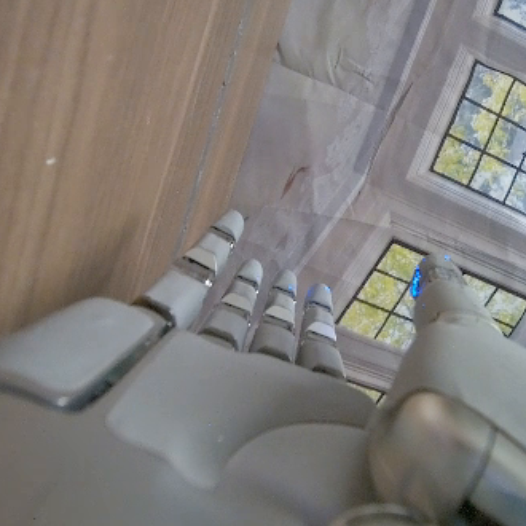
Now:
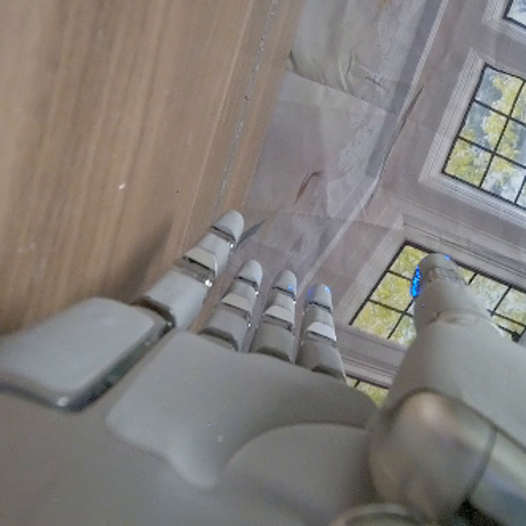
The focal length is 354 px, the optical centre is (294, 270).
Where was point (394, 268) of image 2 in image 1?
[381, 267]
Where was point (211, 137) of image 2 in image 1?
[178, 121]
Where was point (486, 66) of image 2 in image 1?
[477, 62]
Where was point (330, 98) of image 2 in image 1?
[318, 91]
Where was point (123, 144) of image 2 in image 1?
[48, 111]
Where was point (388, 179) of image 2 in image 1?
[375, 176]
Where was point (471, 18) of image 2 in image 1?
[461, 14]
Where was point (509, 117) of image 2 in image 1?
[499, 115]
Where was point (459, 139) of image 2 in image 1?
[449, 137]
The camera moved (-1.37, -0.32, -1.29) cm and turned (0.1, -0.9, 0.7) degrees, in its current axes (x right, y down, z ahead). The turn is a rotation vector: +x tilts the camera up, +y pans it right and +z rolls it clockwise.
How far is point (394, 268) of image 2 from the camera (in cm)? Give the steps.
Same point in image 1: (381, 267)
Lens distortion: small
Without the rotation = (381, 267) rotated by (-0.1, 0.9, -0.7) degrees = (387, 267)
Parallax in x = 387 − 394 = -7 px, too small to triangulate
Depth ≈ 59.4 cm
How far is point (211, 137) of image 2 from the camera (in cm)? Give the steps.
Same point in image 1: (178, 121)
Lens distortion: small, but non-square pixels can throw off triangulation
Depth ≈ 22.6 cm
